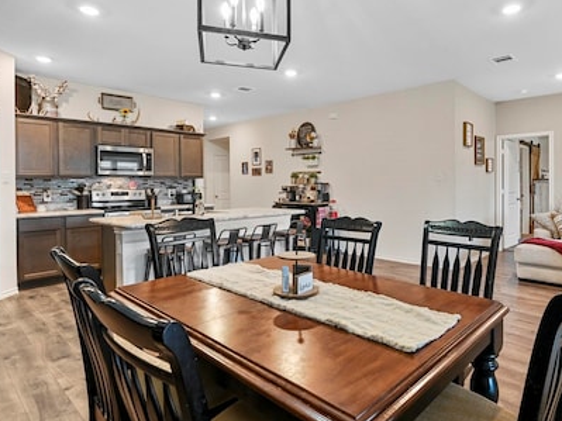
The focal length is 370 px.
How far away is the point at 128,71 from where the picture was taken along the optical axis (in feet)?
15.1

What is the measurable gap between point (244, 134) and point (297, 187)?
224 centimetres

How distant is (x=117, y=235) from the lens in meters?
3.26

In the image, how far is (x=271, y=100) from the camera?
610cm

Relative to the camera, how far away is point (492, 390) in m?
1.36

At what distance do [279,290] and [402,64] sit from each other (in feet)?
11.4

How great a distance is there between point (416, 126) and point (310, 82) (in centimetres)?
163

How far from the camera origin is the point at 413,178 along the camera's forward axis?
5.13 meters

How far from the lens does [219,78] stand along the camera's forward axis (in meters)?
4.86

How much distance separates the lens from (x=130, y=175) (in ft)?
18.0

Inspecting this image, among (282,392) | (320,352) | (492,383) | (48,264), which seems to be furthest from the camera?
(48,264)

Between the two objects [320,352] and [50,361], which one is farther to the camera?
[50,361]

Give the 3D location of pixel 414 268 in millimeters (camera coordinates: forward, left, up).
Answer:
(4935, -1851, -781)

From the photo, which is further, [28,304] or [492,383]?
[28,304]

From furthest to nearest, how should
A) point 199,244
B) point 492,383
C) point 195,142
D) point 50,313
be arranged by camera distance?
point 195,142 > point 50,313 > point 199,244 > point 492,383

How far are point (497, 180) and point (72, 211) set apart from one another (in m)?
6.24

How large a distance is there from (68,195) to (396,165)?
4.57 meters

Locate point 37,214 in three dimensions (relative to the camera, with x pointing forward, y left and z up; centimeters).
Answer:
(458, 269, -2)

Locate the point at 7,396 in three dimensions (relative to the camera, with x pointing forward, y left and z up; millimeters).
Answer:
(2428, 1528, -1045)

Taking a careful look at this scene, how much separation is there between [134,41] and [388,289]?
3.37 metres

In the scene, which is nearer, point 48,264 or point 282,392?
point 282,392

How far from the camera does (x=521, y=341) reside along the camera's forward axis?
2643 mm

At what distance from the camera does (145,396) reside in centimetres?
86
